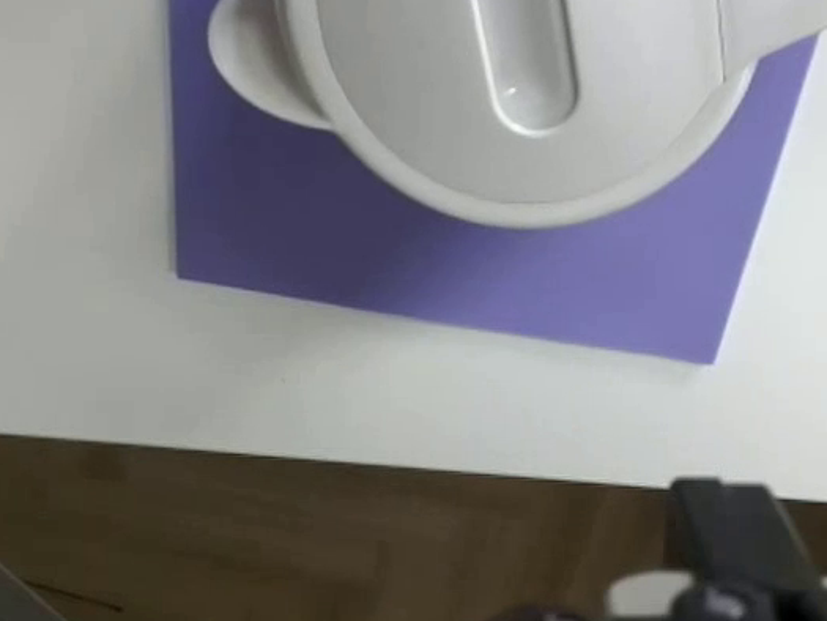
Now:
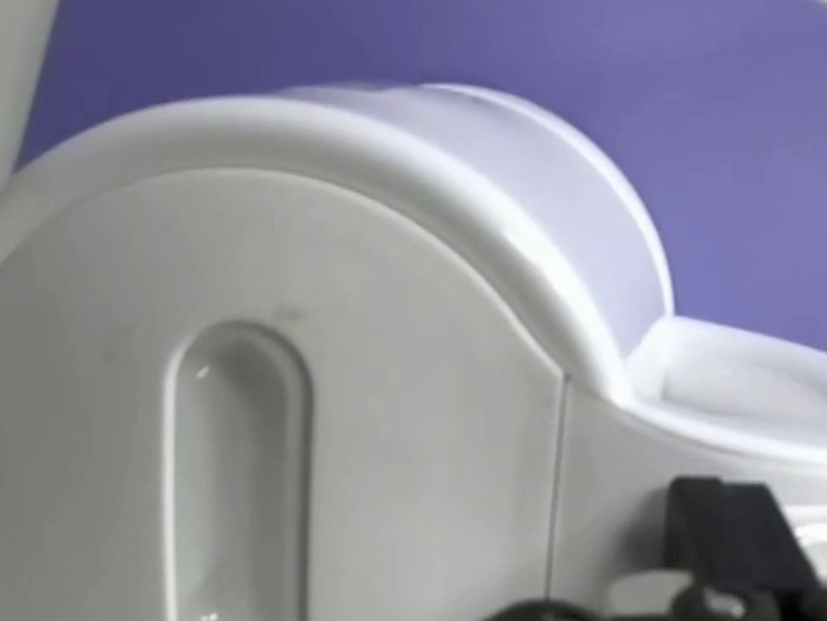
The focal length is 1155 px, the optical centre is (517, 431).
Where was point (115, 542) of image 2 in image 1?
[445, 54]
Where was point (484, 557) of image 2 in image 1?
[676, 4]
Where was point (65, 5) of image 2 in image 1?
out of view
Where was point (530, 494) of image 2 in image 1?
out of view
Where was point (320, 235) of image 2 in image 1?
out of view
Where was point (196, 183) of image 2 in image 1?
out of view
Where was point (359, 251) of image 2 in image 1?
out of view
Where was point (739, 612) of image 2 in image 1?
on the gripper
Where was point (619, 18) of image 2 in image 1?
out of view
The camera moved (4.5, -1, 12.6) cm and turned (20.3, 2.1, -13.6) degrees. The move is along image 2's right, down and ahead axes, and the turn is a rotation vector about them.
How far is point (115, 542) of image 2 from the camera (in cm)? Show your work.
Same point in image 1: (445, 54)
Lens distortion: small
Without the rotation = (445, 54) rotated by (-20.3, -2.1, 13.6) degrees = (446, 461)
Parallax in x = 446 - 115 = 331 px
Pixels from centre = 446 - 517 = -71 px
Depth = (focal length × move right - pixels from centre × move ahead) / parallax = (1155 × 4.5 - (-71) × 12.6) / 331 = (5197.5 - (-894.6)) / 331 = 6092.1 / 331 = 18.4 cm
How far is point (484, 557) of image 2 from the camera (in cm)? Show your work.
Same point in image 1: (676, 4)
Lens distortion: small
Without the rotation = (676, 4) rotated by (-20.3, -2.1, 13.6) degrees = (668, 469)
Parallax in x = 668 - 484 = 184 px
Pixels from centre = 668 - 517 = 151 px
Depth = (focal length × move right - pixels from centre × move ahead) / parallax = (1155 × 4.5 - 151 × 12.6) / 184 = (5197.5 - 1902.6) / 184 = 3294.9 / 184 = 17.9 cm
